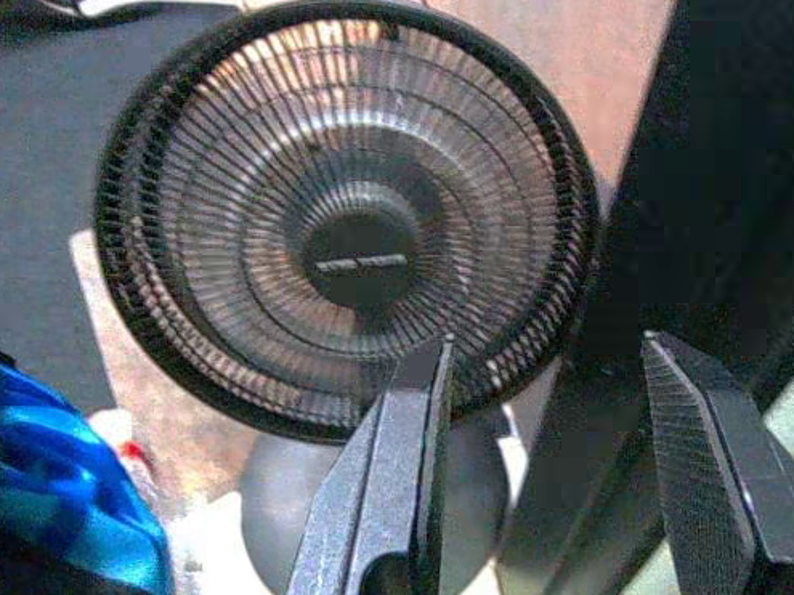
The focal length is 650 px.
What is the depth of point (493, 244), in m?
0.487
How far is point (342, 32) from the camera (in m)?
0.408
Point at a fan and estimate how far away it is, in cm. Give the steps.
Pixel: (350, 214)
Opposite edges: (103, 272), (583, 155)
Span in pixels = √((583 - 103)² + (272 - 155)²) = 494 px
Real span ≈ 33.7 cm
Depth = focal length · real span / span in pixels = 650 · 33.7 / 494 = 44.3 cm
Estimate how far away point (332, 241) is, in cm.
46.4
